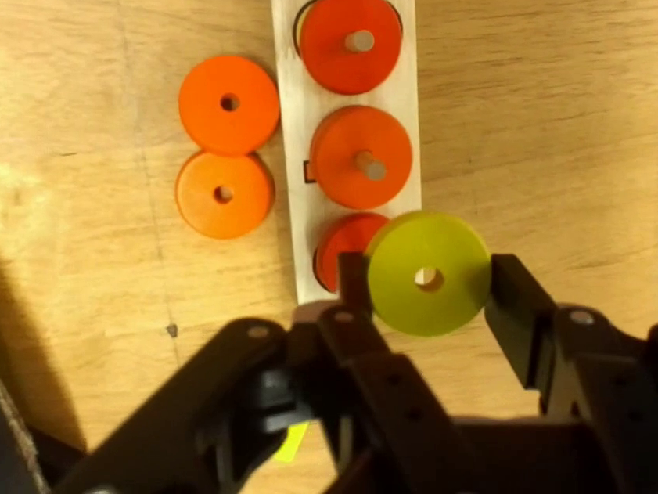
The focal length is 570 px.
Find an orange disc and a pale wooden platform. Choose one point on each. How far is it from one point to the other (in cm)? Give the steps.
Orange disc: pixel (227, 99), depth ~ 21.8 cm
Pale wooden platform: pixel (15, 50), depth ~ 21.1 cm
Offset across the image ~ 7.8 cm
Depth offset = 21.8 - 21.1 = 0.7 cm
Straight-line distance = sqrt(offset across the image**2 + depth offset**2) = sqrt(7.8**2 + 0.7**2) = 7.8 cm
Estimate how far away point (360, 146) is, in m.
0.204
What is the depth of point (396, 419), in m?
0.087
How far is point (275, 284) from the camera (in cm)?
24.6
